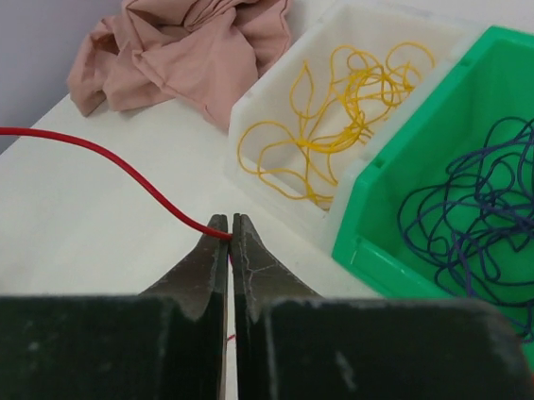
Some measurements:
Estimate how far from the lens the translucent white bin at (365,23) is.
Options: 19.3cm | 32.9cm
32.9cm
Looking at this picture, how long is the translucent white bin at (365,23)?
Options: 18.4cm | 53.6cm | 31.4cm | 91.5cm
18.4cm
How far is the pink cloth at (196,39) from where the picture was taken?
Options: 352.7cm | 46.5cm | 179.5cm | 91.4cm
46.5cm
